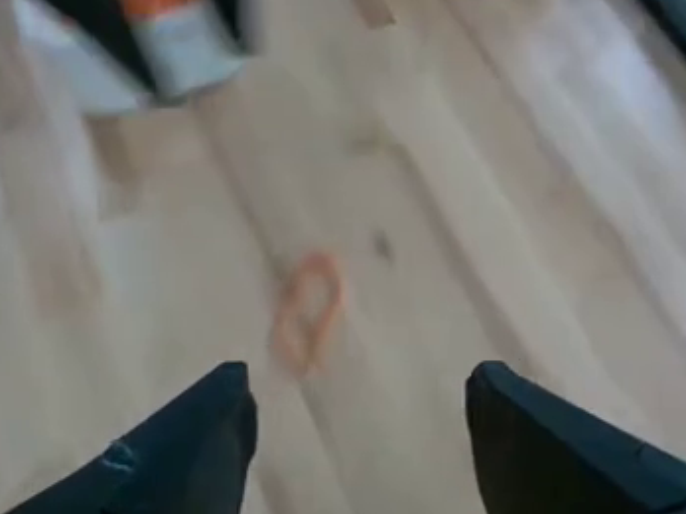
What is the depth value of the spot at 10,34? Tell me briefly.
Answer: The spot at 10,34 sits 47 cm from the camera.
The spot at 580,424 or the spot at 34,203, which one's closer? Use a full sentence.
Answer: Of the spot at 34,203 and the spot at 580,424, the lower depth value goes to the spot at 580,424.
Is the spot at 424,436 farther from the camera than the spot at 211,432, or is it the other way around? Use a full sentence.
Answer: Of the spot at 424,436 and the spot at 211,432, the more remote from the camera is the spot at 424,436.
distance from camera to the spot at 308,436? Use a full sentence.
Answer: The distance between the lens and the spot at 308,436 is 36 cm.
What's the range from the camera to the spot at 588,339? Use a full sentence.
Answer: Measured from the camera, the spot at 588,339 is 40 cm away.
